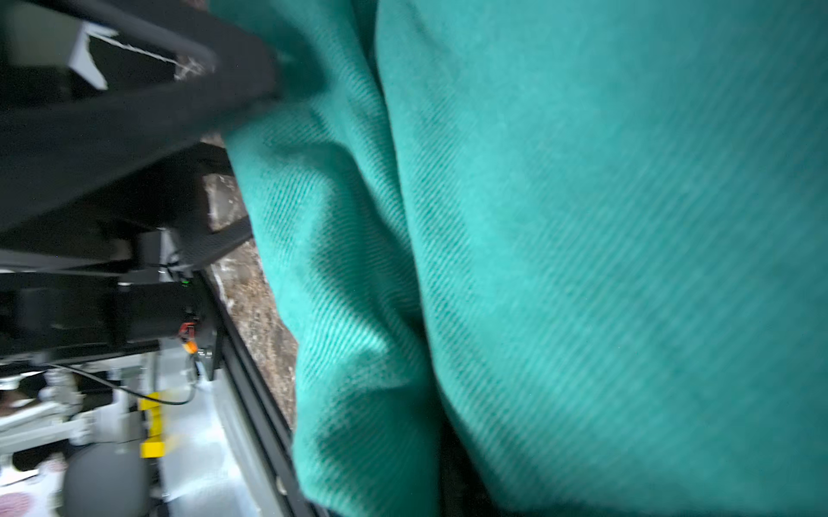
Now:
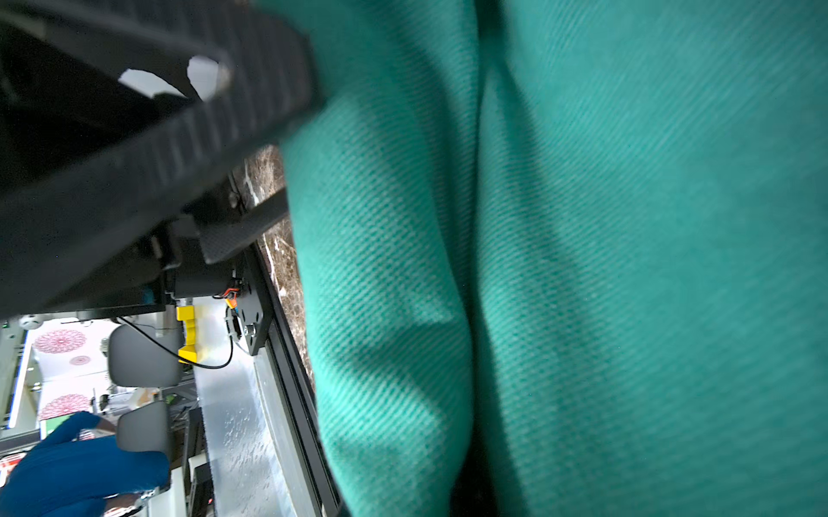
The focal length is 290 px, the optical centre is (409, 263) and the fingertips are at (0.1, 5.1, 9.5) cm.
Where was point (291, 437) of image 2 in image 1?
[252, 448]
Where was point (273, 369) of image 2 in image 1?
[231, 387]
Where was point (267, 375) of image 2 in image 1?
[225, 393]
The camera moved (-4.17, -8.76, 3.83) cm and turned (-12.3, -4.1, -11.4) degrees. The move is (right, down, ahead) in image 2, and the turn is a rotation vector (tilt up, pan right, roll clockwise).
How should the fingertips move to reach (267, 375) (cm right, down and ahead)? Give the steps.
In image 1: (225, 393)
Lens distortion: small
Corrected for the turn = (225, 393) rotated by (12.3, 4.1, 11.4) degrees = (248, 288)
Parallax in y = 288 - 375 = -87 px
Pixels from centre = 288 - 263 = 25 px
Depth = (focal length * move down - pixels from centre * move ahead) / parallax = (290 * (-8.76) - 25 * 3.83) / (-87) = (-2540.4 - 95.75) / (-87) = -2636.15 / (-87) = 30.3 cm
Right of the camera: about -14.9 cm
Down from the camera: about 10.9 cm
From the fingertips = (right, down, depth) - fingertips = (-14.9, 10.9, 30.3) - (0.1, 5.1, 9.5) = (-15.0, 5.8, 20.8) cm
Would the fingertips close on that exact spot? no
